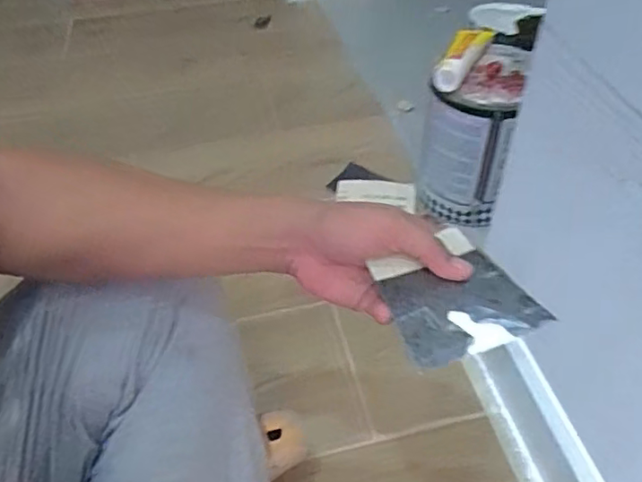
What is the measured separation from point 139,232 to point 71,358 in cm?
10.6

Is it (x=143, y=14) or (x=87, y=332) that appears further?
(x=143, y=14)

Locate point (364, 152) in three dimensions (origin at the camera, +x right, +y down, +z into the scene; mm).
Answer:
(75, -153, 999)

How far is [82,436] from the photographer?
1.355ft

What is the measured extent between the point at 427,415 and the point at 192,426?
31.7cm

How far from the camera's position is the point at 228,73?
4.285ft

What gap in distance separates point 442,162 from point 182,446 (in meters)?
0.543

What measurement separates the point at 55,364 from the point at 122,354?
0.048m

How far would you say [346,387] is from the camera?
26.96 inches

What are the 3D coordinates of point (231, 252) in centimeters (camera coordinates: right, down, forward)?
(-6.6, 0.8, 43.0)

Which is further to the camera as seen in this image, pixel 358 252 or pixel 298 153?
pixel 298 153

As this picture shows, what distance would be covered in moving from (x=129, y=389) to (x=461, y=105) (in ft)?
1.705

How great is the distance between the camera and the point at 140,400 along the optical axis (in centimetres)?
42.1

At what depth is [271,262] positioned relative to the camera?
431mm

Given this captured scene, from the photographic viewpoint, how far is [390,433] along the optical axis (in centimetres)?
63.9

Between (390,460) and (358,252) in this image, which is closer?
(358,252)

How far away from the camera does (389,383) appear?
68.9cm

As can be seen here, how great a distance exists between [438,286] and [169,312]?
0.202 metres

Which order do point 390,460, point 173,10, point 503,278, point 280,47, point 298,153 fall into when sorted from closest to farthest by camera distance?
point 503,278 < point 390,460 < point 298,153 < point 280,47 < point 173,10

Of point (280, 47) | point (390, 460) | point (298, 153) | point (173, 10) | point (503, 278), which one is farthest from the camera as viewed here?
point (173, 10)

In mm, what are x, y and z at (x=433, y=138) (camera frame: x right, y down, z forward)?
(154, -141, 791)

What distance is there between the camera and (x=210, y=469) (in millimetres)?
428

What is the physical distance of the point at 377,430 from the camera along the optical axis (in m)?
0.643
